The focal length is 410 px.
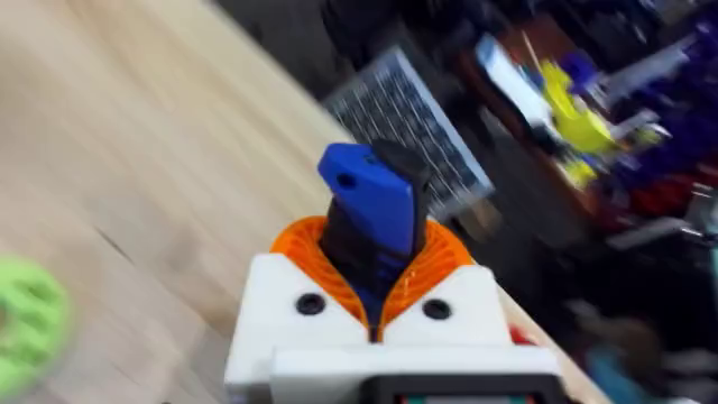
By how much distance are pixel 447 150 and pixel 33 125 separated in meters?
1.287

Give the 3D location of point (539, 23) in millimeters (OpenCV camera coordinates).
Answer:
(952, -942, 2226)

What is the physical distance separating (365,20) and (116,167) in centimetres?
140.6

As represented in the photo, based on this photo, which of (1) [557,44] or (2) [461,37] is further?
(2) [461,37]

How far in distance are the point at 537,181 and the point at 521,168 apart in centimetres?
20.6

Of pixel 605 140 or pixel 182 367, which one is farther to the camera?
pixel 605 140

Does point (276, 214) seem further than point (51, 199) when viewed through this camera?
Yes

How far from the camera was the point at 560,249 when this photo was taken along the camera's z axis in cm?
264.5

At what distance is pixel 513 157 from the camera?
304.6cm

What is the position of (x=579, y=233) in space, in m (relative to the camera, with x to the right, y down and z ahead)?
(1.674, 0.293, 3.184)

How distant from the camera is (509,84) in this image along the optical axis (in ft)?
4.288

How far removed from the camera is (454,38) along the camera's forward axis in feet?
9.132

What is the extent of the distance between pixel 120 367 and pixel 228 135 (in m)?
0.244

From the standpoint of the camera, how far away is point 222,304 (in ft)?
1.137

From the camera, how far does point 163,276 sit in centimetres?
32.8

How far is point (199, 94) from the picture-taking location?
44.6cm

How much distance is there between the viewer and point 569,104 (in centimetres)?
148.5
